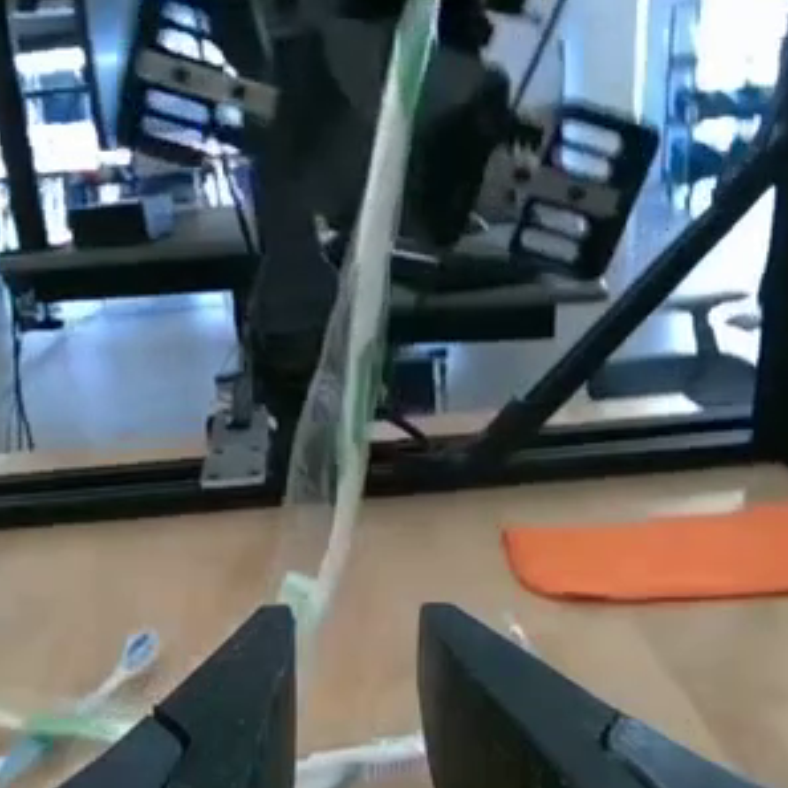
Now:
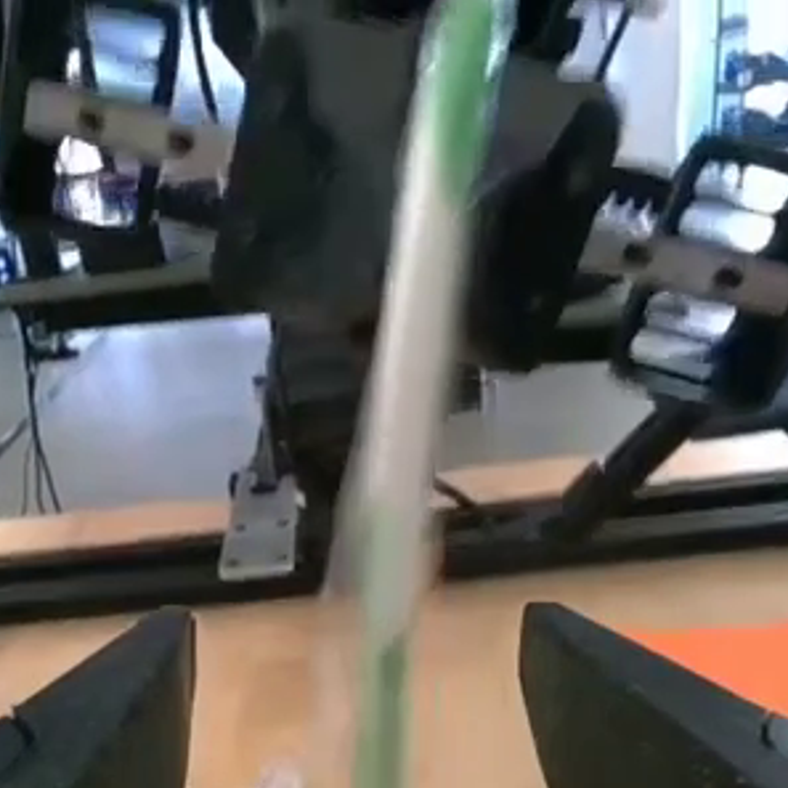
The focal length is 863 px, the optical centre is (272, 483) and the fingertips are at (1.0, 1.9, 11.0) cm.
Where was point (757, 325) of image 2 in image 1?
[596, 225]
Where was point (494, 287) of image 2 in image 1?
[429, 190]
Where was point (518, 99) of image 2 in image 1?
[443, 67]
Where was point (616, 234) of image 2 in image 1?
[508, 160]
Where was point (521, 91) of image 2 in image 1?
[445, 63]
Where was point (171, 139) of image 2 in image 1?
[231, 90]
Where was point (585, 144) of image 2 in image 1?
[487, 100]
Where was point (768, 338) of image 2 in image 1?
[603, 234]
